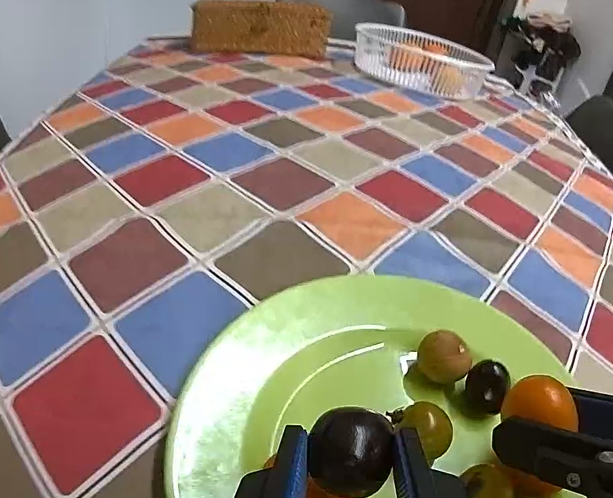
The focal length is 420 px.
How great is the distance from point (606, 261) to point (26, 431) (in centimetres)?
49.2

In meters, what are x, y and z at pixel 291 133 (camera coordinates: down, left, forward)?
(-0.125, 0.018, 0.439)

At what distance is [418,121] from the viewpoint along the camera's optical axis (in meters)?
0.53

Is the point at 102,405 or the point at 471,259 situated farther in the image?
the point at 471,259

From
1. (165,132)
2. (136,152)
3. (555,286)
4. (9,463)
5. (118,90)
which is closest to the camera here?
(9,463)

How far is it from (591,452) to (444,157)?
1.311 feet

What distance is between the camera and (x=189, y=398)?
0.551 feet

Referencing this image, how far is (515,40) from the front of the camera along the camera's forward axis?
1.77 metres

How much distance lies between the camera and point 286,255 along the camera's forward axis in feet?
0.92

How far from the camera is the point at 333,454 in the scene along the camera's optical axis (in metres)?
0.10

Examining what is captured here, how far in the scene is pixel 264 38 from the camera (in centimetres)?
70.5

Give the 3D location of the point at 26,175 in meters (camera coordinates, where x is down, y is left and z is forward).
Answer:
(-0.087, 0.277, 0.345)

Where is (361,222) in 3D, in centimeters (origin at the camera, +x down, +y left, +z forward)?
(-2.1, -4.2, 32.2)

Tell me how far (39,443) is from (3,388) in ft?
0.15

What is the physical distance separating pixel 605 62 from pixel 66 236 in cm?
206.2

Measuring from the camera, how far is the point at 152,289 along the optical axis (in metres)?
0.24

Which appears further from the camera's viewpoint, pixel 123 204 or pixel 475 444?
pixel 123 204

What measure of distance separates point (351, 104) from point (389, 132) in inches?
3.68

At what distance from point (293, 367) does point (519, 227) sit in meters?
0.28

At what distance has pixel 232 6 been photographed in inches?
26.10

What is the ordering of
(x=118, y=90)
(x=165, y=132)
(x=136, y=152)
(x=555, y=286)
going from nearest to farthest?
(x=555, y=286) < (x=136, y=152) < (x=165, y=132) < (x=118, y=90)

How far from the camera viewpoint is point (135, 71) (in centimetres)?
60.8

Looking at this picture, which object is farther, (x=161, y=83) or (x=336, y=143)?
(x=161, y=83)
